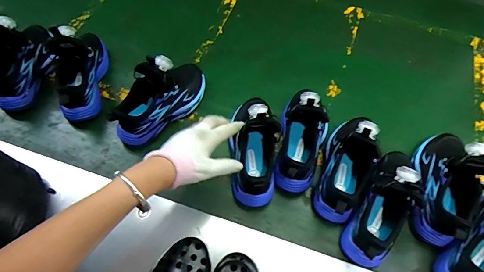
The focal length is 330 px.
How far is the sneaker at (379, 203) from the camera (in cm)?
50.8
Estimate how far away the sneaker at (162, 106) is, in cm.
59.6
